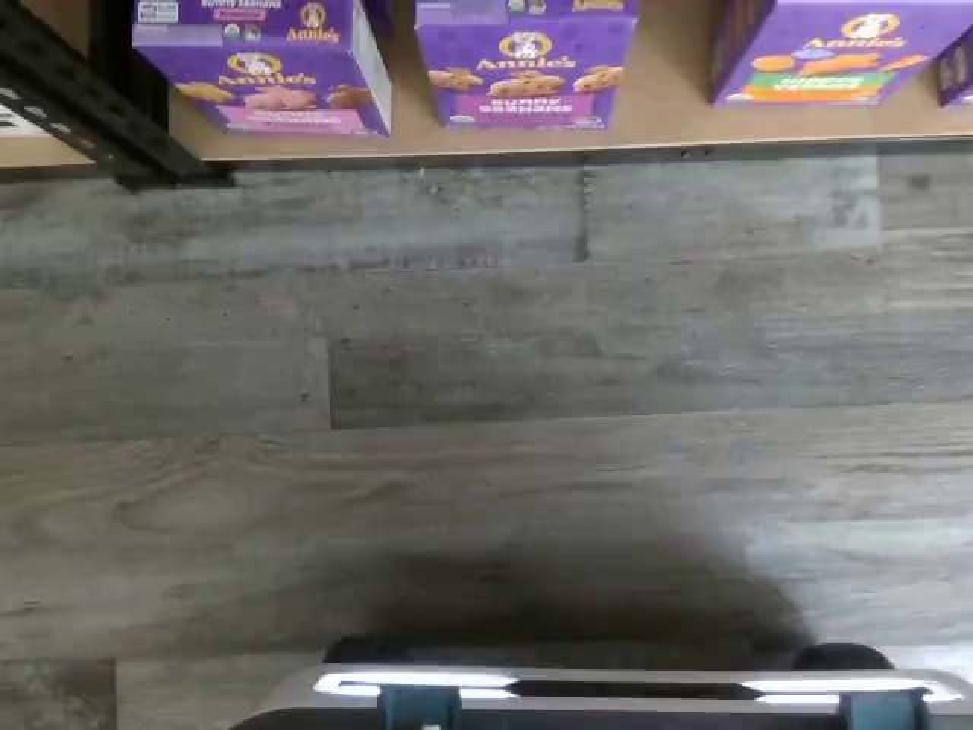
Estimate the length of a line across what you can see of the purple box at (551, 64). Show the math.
Actual span ≈ 13.6 cm
Opposite edges: (426, 64), (624, 64)
Span in pixels = 624 - 426 = 198 px
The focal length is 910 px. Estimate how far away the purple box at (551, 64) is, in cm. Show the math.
Distance = focal length · actual span / span in pixels = 910 · 13.6 / 198 = 62.5 cm
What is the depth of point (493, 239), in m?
0.84
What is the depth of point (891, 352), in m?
0.82
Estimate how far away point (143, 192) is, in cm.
85.2
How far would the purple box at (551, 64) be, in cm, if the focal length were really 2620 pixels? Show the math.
Distance = focal length · actual span / span in pixels = 2620 · 13.6 / 198 = 180.0 cm
